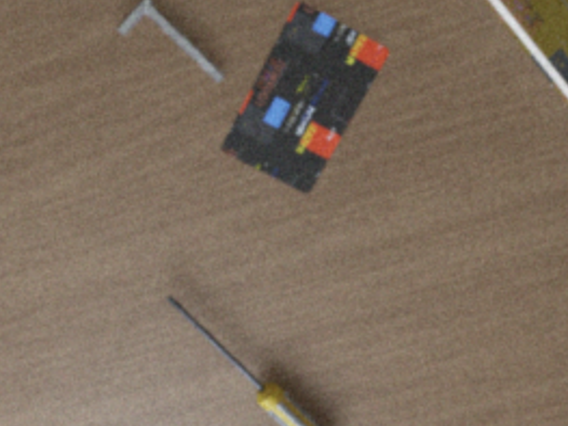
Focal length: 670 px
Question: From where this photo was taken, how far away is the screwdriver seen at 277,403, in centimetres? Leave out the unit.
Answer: 38.7

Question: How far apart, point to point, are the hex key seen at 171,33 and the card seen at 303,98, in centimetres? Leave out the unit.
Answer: 7.5

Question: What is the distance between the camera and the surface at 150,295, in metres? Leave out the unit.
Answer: 0.377

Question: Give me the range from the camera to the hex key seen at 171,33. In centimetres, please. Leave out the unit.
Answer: 33.0

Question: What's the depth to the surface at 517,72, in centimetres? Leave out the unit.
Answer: 35.5

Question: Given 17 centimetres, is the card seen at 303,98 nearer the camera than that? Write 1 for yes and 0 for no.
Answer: 0

